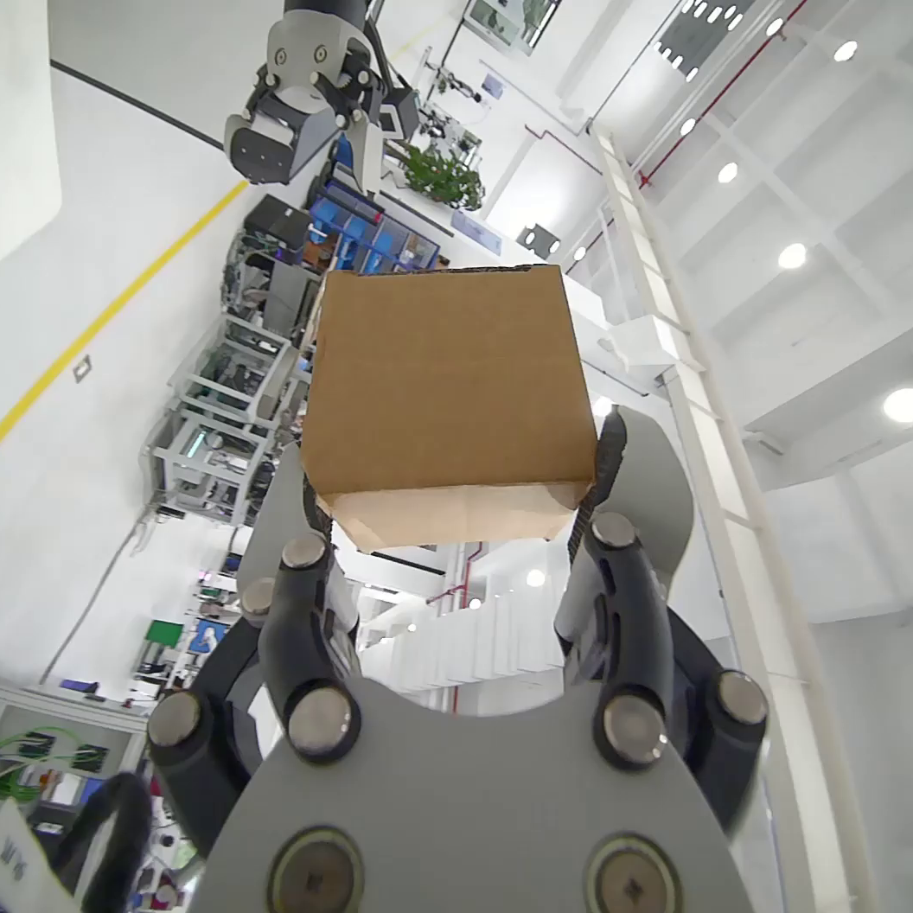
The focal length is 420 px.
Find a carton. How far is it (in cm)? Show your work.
Location: (445, 380)
Opposite edges: (307, 412), (589, 404)
Size in pixels = sqrt((589 - 307)**2 + (412 - 404)**2) = 282 px
True size ~ 7.7 cm
Distance from the camera = focal length * true size / size in pixels = 420 * 7.7 / 282 = 11.5 cm
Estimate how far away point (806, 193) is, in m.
3.770
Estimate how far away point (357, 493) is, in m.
0.105
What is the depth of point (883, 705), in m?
2.697
